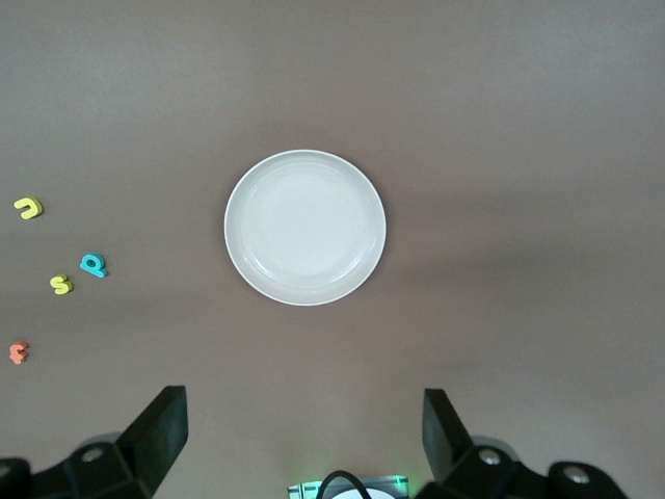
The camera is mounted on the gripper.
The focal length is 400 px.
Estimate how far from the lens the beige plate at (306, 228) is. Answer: 51.4 centimetres
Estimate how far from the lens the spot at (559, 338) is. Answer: 57.9 centimetres
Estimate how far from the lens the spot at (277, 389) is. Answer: 59.2 centimetres
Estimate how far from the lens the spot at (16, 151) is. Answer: 47.6 centimetres
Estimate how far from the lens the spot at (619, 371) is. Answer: 60.0 centimetres
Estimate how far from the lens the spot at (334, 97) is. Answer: 47.0 centimetres
